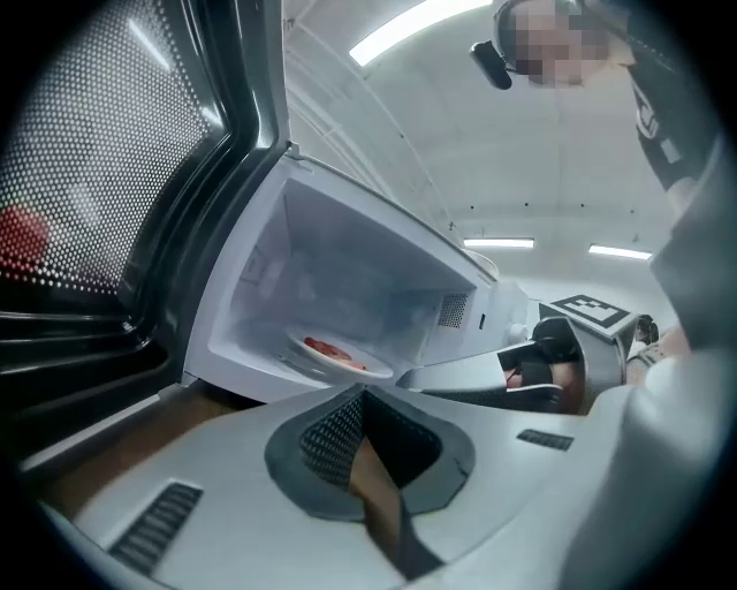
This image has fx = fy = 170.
<question>what depth is point (x=235, y=355) at
Tell me briefly.</question>
<answer>5.0 inches.</answer>
<question>Depth reading at point (x=347, y=186)? Tell me briefly.</question>
<answer>It's roughly 6.4 inches from the lens.</answer>
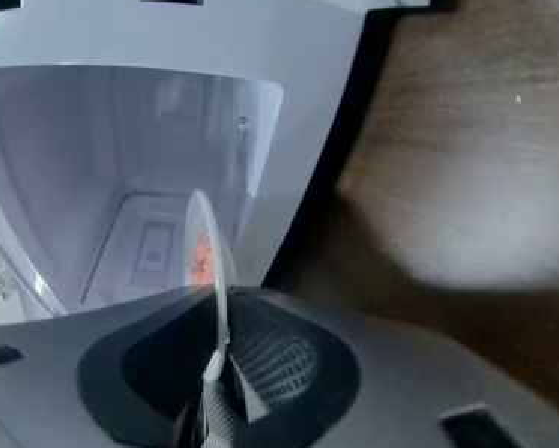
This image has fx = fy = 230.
<question>what depth is point (x=62, y=211) at
Tell me briefly.</question>
<answer>6.6 inches.</answer>
<question>Depth reading at point (x=253, y=274)? Tell me briefly.</question>
<answer>It's roughly 7.2 inches from the lens.</answer>
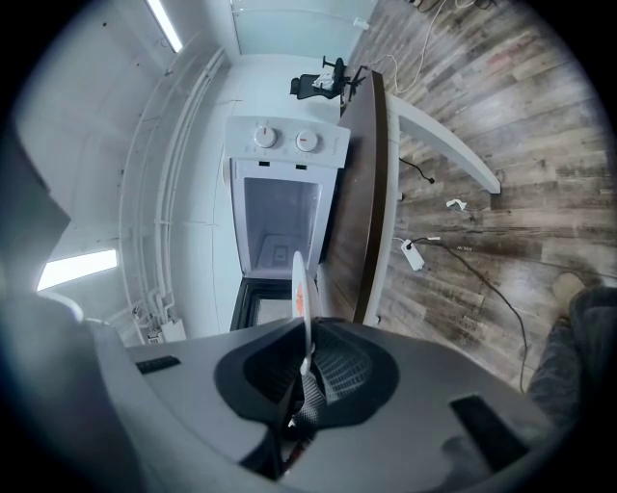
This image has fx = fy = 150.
<question>what depth is point (x=419, y=235) at
Tell me briefly.</question>
<answer>32.9 inches.</answer>
<question>Depth reading at point (x=228, y=182)? Tell me briefly.</question>
<answer>It's roughly 11.1 inches from the lens.</answer>
